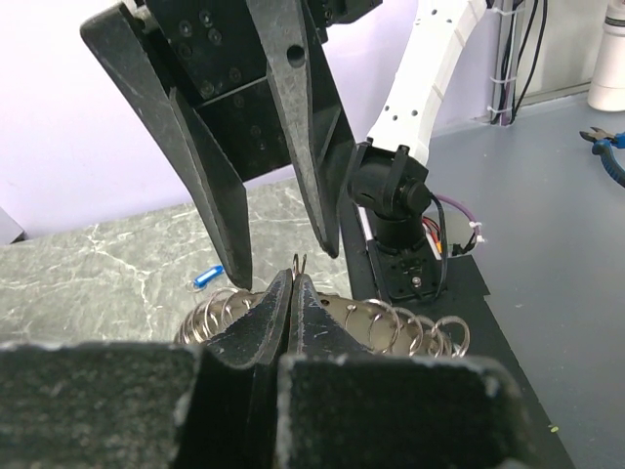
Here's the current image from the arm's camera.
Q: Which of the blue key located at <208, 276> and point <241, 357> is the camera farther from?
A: Comparing point <241, 357> and the blue key located at <208, 276>, the more distant object is the blue key located at <208, 276>.
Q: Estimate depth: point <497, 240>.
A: Point <497, 240> sits 49.5 centimetres from the camera.
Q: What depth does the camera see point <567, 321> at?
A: The depth of point <567, 321> is 39.5 centimetres.
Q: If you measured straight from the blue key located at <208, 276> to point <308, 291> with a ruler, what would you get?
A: The segment joining the blue key located at <208, 276> and point <308, 291> has a length of 47.4 centimetres.
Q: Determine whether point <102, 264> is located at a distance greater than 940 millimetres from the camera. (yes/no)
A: no
